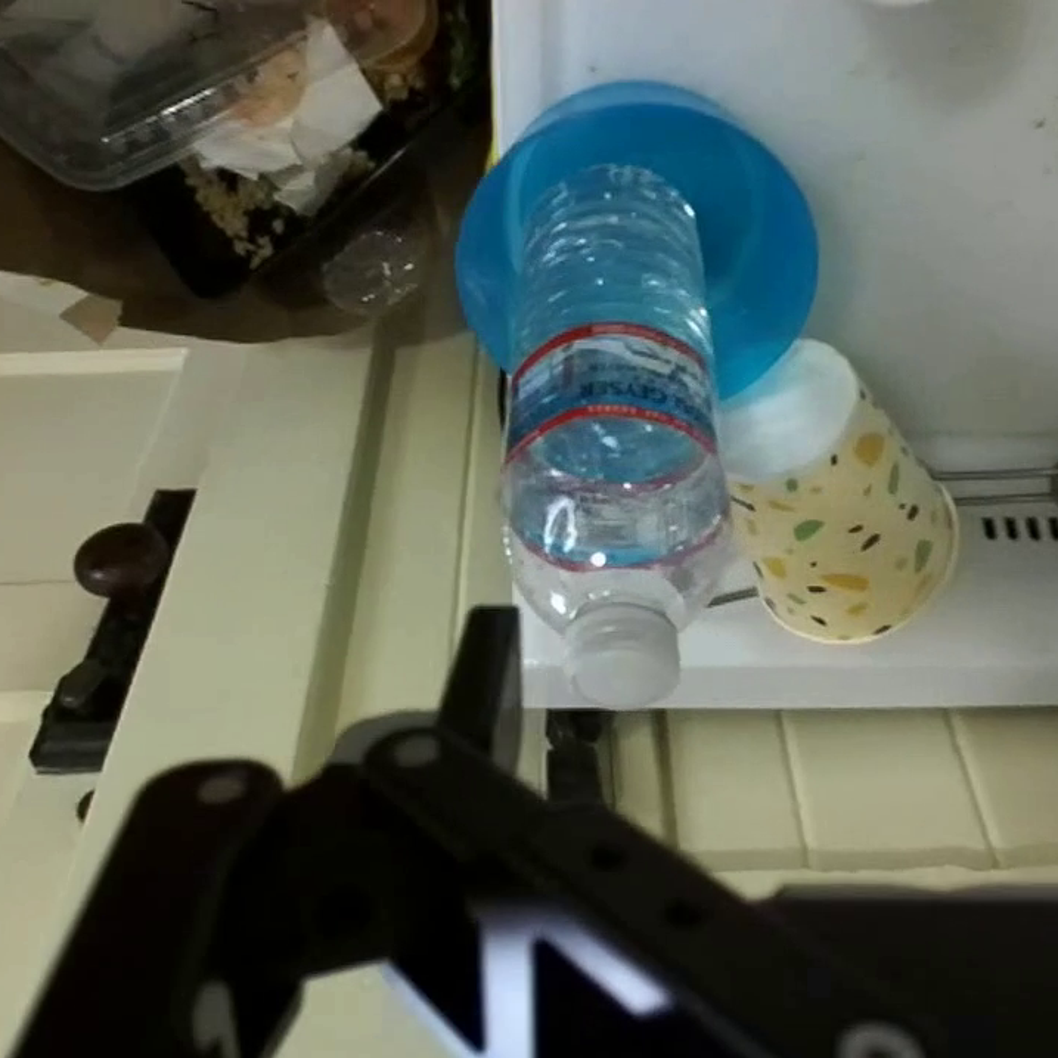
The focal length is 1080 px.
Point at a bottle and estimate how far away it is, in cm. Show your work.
Location: (617, 536)
Edges: (508, 447), (715, 426)
Apparent size = √((715 - 508)² + (447 - 426)²) = 208 px
Physical size ≈ 5.5 cm
Depth = focal length · physical size / apparent size = 1080 · 5.5 / 208 = 28.6 cm
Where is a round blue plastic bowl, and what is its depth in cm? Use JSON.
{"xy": [630, 123], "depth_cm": 35.6}
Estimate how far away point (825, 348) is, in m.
0.384
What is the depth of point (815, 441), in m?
0.378
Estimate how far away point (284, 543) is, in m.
0.599
